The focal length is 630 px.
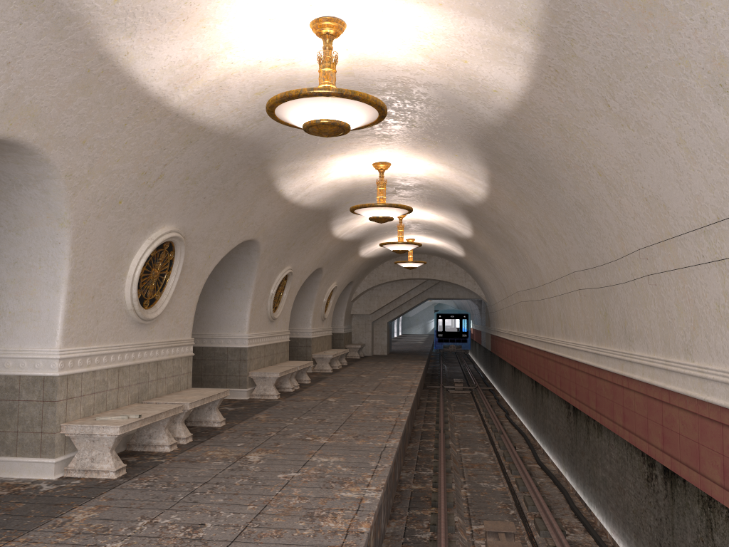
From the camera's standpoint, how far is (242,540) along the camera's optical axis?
14.4ft

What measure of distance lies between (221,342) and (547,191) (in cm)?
712

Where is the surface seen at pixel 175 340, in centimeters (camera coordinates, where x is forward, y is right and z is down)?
(872, -261, 93)

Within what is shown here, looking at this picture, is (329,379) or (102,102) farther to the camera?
(329,379)

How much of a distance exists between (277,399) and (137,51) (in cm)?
819

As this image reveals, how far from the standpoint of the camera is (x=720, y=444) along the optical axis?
14.4 ft

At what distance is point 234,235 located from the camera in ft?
32.0

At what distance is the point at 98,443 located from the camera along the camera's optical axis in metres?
6.10

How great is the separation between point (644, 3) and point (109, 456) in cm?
578

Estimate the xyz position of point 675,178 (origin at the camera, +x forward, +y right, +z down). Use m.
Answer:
(4.31, 2.13, -0.65)

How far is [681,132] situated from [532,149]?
272cm

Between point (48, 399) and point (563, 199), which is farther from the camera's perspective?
point (563, 199)

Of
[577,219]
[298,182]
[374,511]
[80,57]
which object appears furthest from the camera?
[298,182]

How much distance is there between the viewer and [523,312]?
47.1ft

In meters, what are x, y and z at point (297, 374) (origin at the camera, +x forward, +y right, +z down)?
(14.95, -1.59, 2.40)

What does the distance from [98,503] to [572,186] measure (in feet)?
17.4

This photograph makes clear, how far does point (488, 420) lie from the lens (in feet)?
51.0

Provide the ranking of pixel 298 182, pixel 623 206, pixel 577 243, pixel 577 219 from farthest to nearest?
pixel 298 182
pixel 577 243
pixel 577 219
pixel 623 206

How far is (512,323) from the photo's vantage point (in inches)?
662

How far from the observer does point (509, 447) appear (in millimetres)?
12119

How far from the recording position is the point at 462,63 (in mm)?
5578

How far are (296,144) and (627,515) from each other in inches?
233

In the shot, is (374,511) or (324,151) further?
(324,151)
